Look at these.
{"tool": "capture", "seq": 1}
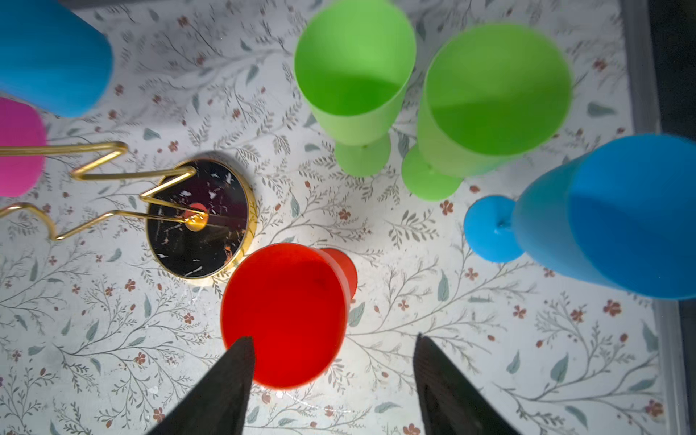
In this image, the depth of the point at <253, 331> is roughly 17.7 cm.
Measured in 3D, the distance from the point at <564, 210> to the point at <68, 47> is 36.6 cm.
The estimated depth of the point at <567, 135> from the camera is 29.1 cm.
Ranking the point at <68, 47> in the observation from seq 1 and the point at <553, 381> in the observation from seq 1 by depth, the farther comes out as the point at <553, 381> in the observation from seq 1.
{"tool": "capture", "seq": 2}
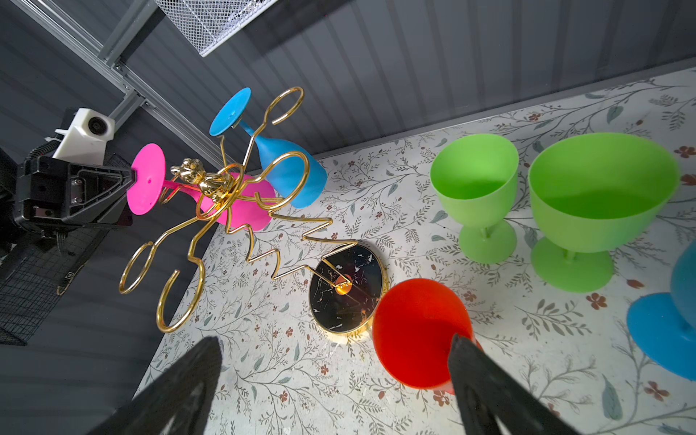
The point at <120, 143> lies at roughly 68.4 cm from the camera.
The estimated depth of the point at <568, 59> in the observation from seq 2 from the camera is 40.7 cm.
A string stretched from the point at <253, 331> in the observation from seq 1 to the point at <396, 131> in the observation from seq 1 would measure 27.1 cm.
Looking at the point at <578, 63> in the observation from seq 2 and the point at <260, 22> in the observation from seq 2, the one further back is the point at <260, 22> in the observation from seq 2.
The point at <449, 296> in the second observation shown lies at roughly 21.7 cm from the camera.
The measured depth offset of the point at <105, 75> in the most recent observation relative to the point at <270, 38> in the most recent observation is 16.3 cm.
